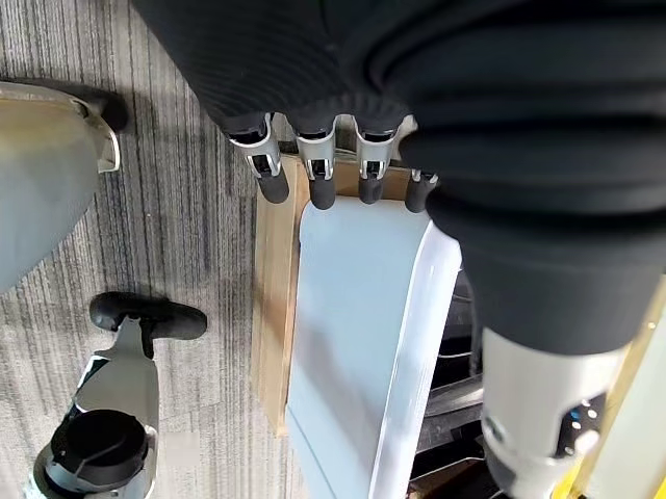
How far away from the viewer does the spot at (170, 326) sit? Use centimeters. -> 58
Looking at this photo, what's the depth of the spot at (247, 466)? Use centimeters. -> 79
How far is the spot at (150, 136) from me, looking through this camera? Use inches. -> 20
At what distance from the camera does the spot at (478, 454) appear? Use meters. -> 0.40
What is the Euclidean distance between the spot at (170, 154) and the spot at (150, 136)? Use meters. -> 0.04
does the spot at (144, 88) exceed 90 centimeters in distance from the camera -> No
